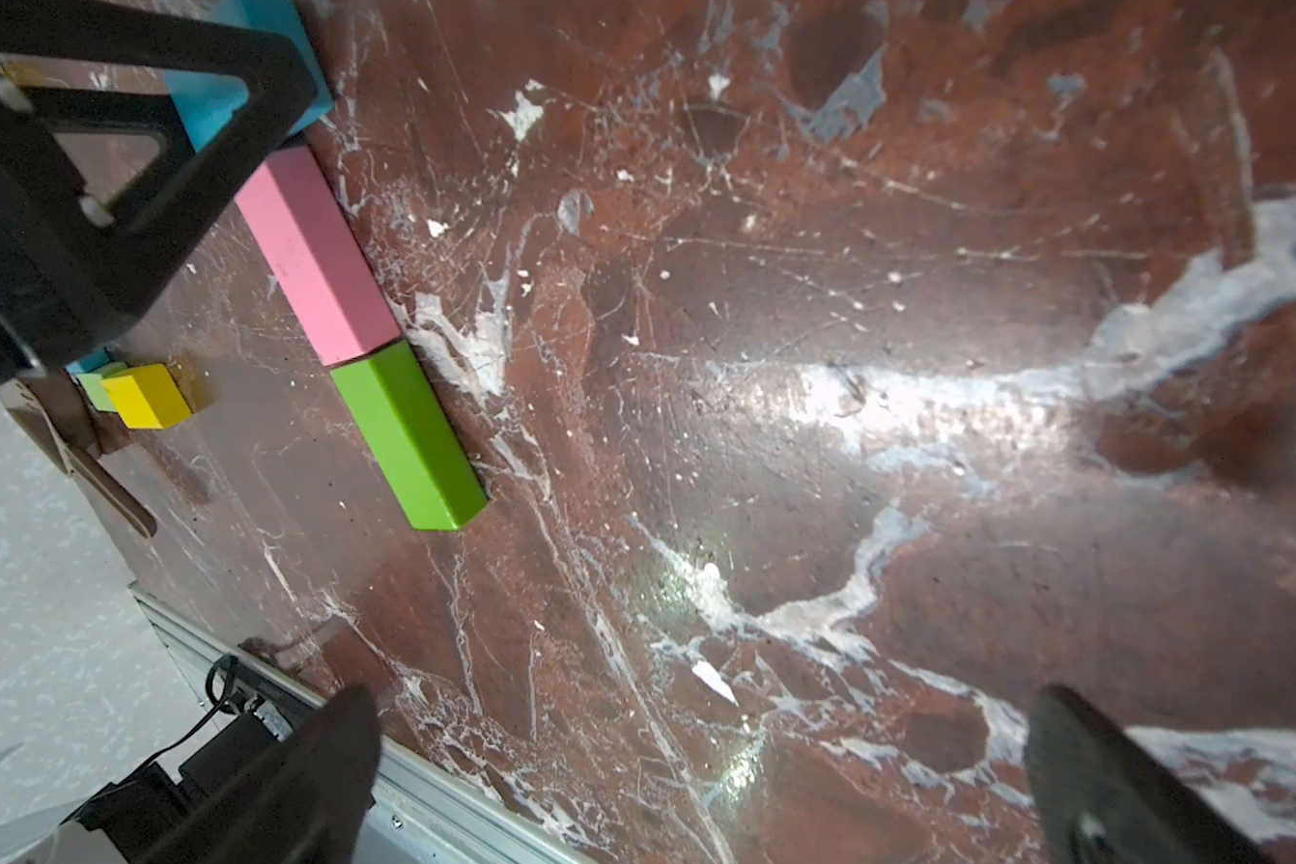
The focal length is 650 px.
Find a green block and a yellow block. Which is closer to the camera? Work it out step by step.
Green block: pixel (383, 382), depth ~ 20.4 cm
Yellow block: pixel (152, 406), depth ~ 34.0 cm
Comparison: 20.4 < 34.0
Answer: green block
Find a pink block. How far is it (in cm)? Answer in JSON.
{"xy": [287, 202], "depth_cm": 19.1}
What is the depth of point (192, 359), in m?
0.322
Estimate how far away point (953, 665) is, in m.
0.150
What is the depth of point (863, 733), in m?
0.175
